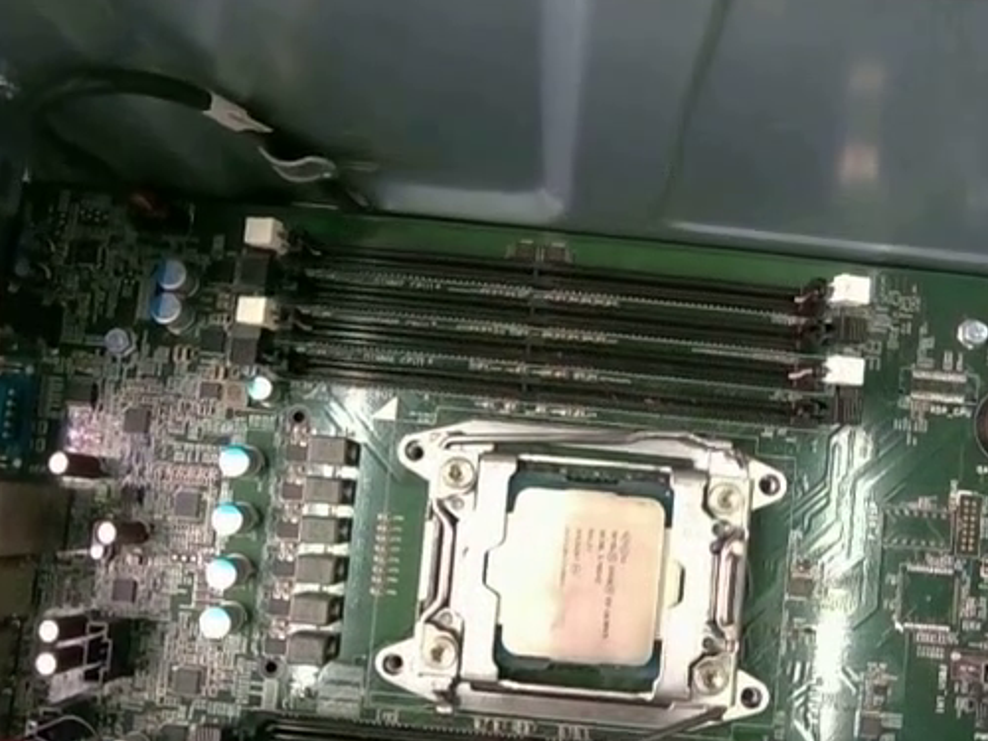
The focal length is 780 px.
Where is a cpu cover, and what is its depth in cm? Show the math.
Pixel: (451, 583)
Edge pixels: (422, 561), (743, 590)
Size in pixels = √((743 - 422)² + (590 - 561)²) = 322 px
Actual size ≈ 8.3 cm
Depth = focal length × actual size / size in pixels = 780 × 8.3 / 322 = 20.1 cm
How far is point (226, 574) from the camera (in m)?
0.197
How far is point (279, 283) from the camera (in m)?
0.197
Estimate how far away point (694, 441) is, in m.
0.206
